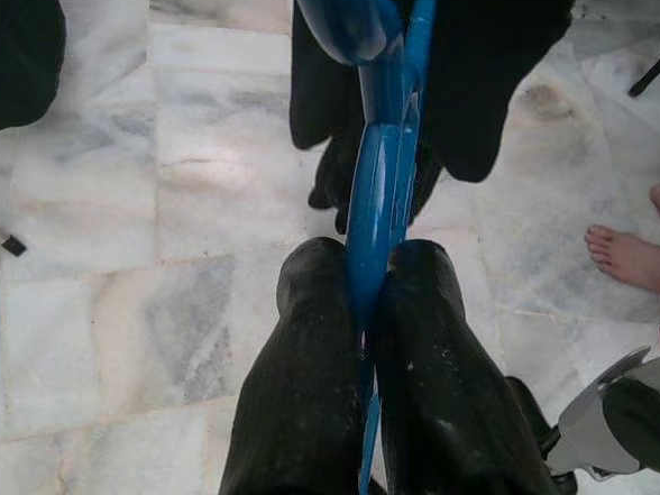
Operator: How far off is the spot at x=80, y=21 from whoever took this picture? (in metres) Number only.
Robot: 0.941
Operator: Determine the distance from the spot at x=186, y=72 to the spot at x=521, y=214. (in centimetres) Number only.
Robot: 71.1
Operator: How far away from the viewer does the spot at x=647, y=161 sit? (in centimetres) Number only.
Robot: 91.3
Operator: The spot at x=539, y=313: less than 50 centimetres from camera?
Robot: No
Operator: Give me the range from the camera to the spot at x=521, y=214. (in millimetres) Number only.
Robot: 851
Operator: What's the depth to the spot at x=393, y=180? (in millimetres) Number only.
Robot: 91
